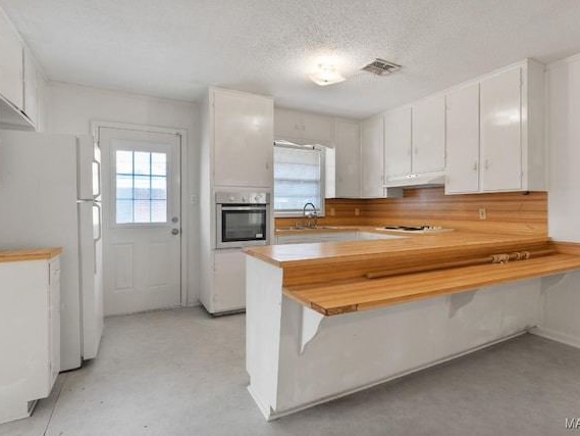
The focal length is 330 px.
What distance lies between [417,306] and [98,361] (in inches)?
95.5

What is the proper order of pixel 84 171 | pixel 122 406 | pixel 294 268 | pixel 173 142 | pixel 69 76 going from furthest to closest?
pixel 173 142 > pixel 69 76 > pixel 84 171 > pixel 122 406 > pixel 294 268

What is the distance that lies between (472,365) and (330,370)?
1237mm

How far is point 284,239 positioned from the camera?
4023 mm

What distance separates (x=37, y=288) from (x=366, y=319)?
1955 mm

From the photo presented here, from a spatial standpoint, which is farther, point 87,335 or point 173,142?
point 173,142

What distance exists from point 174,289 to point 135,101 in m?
2.23

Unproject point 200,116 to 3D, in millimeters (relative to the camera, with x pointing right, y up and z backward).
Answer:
(-1089, 1233, -4085)

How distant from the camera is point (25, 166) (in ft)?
7.61

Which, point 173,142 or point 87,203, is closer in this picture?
point 87,203

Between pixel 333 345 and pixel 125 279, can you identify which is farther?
pixel 125 279

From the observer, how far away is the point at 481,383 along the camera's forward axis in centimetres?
218

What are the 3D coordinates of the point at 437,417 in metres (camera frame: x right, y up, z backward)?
(0.85, -1.14, -1.86)

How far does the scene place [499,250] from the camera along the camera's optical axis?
2504mm

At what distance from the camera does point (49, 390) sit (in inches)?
79.4

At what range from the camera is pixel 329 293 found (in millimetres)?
1553

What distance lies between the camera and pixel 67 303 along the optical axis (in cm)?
246

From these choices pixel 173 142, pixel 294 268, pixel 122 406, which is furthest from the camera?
pixel 173 142

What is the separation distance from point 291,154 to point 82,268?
2882 millimetres

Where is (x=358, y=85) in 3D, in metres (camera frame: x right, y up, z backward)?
(0.72, 1.39, -3.44)

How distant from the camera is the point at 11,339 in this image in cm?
192

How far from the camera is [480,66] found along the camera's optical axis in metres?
2.94

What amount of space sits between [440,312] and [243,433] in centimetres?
153
